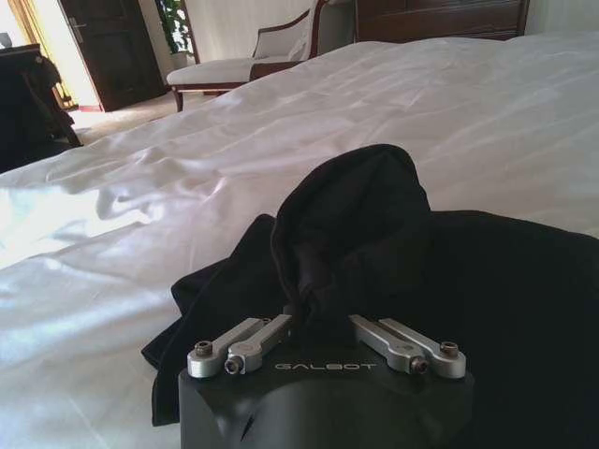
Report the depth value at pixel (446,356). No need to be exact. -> The depth is 127 mm.
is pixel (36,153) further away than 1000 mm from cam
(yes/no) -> Yes.
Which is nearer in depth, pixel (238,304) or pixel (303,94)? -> That's pixel (238,304).
